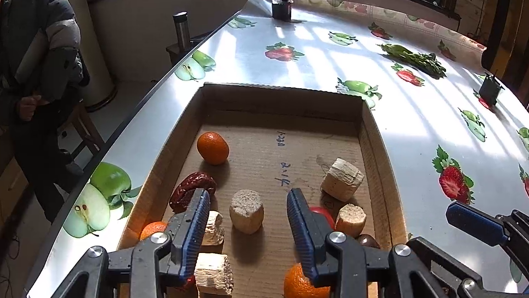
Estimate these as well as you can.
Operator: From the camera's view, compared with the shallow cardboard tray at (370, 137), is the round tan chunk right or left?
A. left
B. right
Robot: A
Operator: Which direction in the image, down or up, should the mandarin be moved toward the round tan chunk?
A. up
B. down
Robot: B
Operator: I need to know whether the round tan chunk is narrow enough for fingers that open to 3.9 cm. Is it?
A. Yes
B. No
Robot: A
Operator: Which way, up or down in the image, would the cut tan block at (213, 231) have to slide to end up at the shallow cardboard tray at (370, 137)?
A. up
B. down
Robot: A
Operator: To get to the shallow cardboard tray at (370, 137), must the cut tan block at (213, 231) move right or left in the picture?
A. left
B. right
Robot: B
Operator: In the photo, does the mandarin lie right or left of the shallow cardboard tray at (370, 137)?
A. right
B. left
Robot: B
